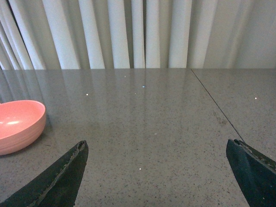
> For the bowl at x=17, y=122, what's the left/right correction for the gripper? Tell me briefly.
From here, 10.9 inches left.
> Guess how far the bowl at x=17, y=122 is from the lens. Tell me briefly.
15.0 inches from the camera.
